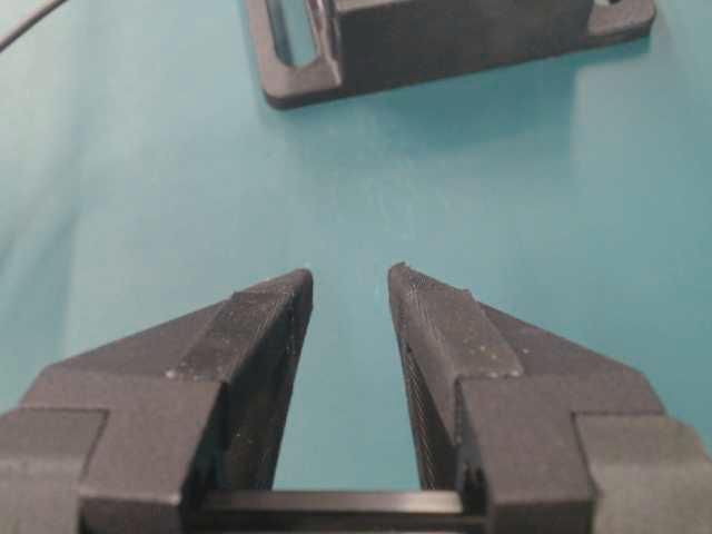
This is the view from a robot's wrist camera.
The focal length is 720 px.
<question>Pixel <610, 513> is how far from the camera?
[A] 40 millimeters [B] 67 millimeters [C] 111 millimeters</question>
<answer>[B] 67 millimeters</answer>
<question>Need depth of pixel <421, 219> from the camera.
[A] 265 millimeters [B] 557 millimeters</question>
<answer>[A] 265 millimeters</answer>
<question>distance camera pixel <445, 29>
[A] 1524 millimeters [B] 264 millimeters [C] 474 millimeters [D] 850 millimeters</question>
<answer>[B] 264 millimeters</answer>
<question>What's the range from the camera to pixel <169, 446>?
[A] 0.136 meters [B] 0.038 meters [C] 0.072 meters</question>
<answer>[C] 0.072 meters</answer>
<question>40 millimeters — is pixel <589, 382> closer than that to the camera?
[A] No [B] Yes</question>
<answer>[A] No</answer>
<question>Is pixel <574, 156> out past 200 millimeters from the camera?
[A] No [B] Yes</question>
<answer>[B] Yes</answer>
